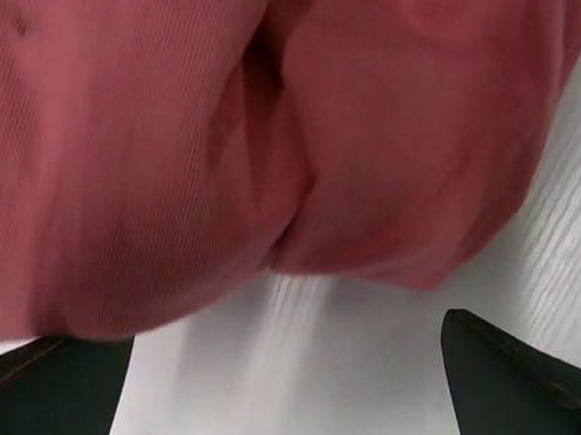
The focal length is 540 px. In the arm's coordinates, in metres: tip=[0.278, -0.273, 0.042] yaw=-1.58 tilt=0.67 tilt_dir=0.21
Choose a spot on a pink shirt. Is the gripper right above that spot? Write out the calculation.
Pink shirt: pixel (133, 114)
Spot straight below the gripper: (300, 295)
Offset right in the image: about -0.017 m
Offset up in the image: about 0.053 m
Image right, in the arm's axes = (cos(yaw), sin(yaw)) = (cos(-1.58), sin(-1.58)) = (-0.009, -1.000)
Image up, in the arm's axes = (-sin(yaw), cos(yaw)) = (1.000, -0.009)
Move = offset right * image right + offset up * image up = -0.017 * (-0.009, -1.000) + 0.053 * (1.000, -0.009) = (0.053, 0.017) m
New position = tip + move = (0.278, -0.273) + (0.053, 0.017) = (0.331, -0.256) m
Distance to move = sqrt(0.053^2 + 0.017^2) = 0.056 m
Lined up (within 0.02 m)? 0.056 >= 0.02, so no
